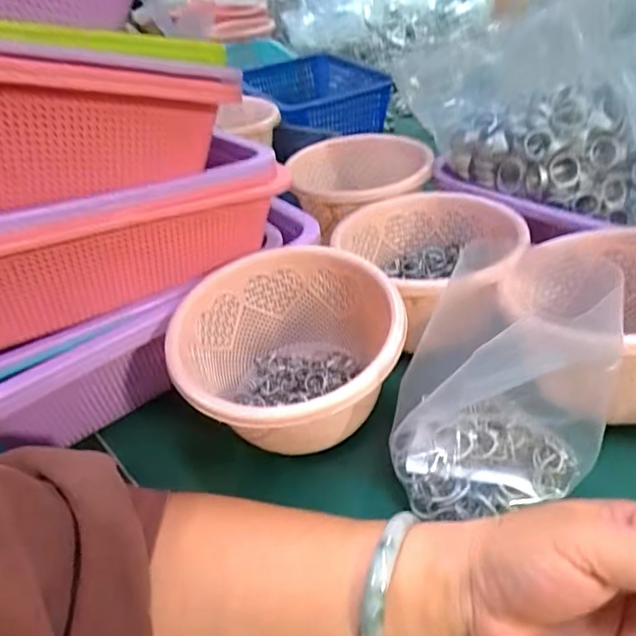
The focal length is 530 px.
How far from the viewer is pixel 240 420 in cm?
29.1

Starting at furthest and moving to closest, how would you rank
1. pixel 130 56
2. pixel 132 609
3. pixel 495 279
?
pixel 495 279 > pixel 130 56 > pixel 132 609

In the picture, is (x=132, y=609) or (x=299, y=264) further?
(x=299, y=264)

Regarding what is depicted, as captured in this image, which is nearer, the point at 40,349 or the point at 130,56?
the point at 130,56

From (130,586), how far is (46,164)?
22.4 centimetres

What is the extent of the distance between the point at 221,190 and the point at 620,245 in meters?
0.29

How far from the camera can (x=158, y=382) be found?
0.41m

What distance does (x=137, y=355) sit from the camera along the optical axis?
0.38 meters

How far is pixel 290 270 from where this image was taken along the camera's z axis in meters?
0.40

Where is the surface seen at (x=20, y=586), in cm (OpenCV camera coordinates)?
(-11.1, 10.1, 19.5)

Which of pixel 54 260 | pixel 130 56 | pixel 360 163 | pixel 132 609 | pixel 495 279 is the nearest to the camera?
pixel 132 609

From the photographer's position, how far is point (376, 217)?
1.563ft

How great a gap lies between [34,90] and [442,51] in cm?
104.1

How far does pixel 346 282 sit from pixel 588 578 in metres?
0.26

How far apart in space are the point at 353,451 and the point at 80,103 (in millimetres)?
258

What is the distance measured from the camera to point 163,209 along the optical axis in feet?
1.12

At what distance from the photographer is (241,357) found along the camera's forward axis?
0.41 m

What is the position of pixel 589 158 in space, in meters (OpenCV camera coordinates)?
(0.230, -0.133, 0.445)

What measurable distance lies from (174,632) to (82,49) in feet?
0.93

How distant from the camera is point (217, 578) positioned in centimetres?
23.6

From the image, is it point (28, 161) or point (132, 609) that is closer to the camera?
point (132, 609)

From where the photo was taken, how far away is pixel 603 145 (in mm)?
441

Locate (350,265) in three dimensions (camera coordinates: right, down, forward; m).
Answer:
(0.024, -0.036, 0.380)
